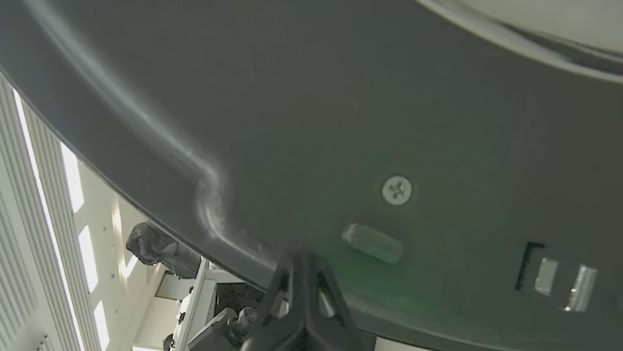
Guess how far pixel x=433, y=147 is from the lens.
12 centimetres
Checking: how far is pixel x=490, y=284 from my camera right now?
12 centimetres
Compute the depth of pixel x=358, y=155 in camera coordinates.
12 centimetres
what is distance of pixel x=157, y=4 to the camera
12 centimetres
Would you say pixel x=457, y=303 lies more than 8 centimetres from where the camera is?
yes
